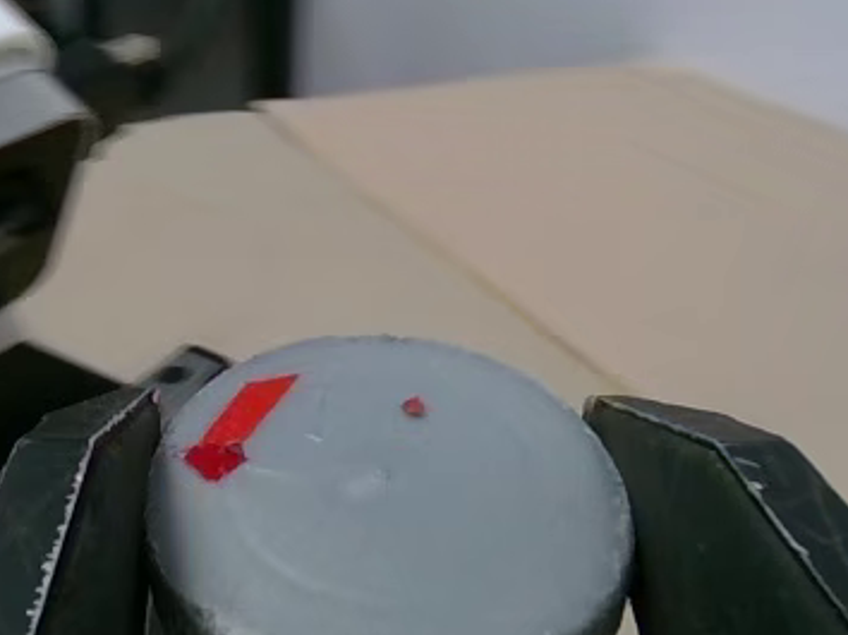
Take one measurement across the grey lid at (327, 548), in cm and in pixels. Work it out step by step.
Physical size ≈ 4.4 cm
Edge pixels: (152, 548), (631, 548)
Size in the image = 631 − 152 = 479 px
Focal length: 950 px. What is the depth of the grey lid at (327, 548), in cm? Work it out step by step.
Depth = focal length × physical size / size in the image = 950 × 4.4 / 479 = 8.7 cm
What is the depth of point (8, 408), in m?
0.16
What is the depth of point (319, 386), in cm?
10.0
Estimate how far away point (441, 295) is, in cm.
45.1
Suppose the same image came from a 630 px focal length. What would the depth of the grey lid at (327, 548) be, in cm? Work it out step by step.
Depth = focal length × physical size / size in the image = 630 × 4.4 / 479 = 5.8 cm
